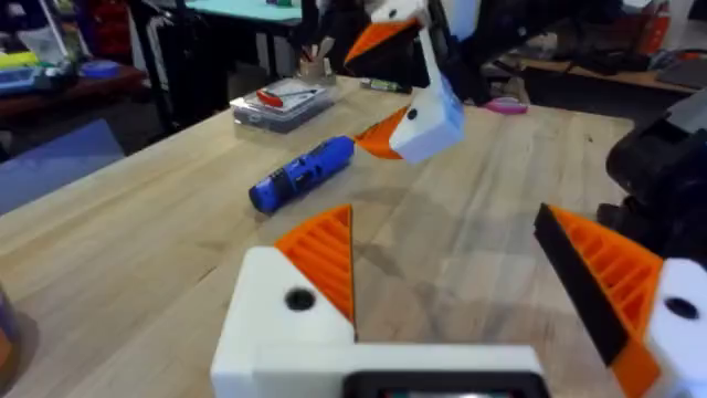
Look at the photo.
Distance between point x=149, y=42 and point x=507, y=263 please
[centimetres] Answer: Around 223.6 centimetres
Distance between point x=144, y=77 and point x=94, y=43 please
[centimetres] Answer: Around 161.5 centimetres
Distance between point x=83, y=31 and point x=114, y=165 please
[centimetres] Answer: Around 255.5 centimetres
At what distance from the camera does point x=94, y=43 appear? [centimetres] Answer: Around 264.5 centimetres
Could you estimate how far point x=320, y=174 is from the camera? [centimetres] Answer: Around 58.0 centimetres
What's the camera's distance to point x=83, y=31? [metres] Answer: Around 2.566 metres
